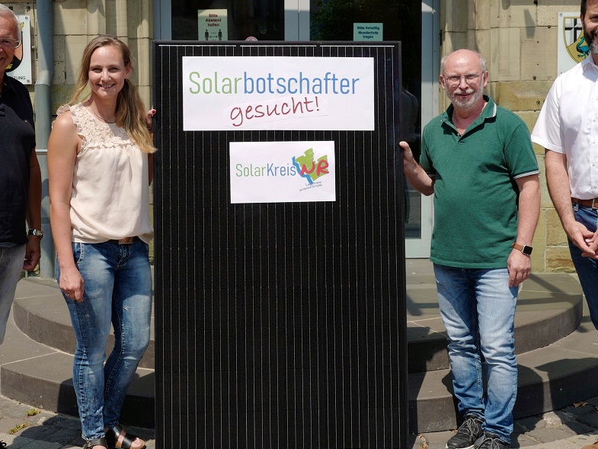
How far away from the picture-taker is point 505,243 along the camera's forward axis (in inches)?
154

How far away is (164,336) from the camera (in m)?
3.92

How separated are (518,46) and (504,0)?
0.39 m

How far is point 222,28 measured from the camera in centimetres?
751

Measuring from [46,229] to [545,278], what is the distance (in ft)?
13.1

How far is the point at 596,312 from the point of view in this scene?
395 centimetres

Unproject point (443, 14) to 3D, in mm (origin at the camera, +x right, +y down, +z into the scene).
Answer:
(1237, -1790, 7399)

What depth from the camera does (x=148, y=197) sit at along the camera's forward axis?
394 cm

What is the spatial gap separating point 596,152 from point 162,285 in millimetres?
1989

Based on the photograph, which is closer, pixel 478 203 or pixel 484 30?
pixel 478 203

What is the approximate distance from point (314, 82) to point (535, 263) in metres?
3.85

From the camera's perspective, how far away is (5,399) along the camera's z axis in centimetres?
493

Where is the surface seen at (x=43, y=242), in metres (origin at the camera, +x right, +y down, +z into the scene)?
(-2.02, 0.14, 6.87)

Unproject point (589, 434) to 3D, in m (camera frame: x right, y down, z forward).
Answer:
(1.47, 1.06, 4.37)

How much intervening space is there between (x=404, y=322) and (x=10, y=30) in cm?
217

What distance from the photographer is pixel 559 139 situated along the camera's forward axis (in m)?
3.88

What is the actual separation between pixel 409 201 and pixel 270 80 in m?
3.95

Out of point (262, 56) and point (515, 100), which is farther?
point (515, 100)

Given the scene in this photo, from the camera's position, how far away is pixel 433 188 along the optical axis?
163 inches

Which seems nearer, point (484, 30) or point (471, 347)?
point (471, 347)

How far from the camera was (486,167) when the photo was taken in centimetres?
390
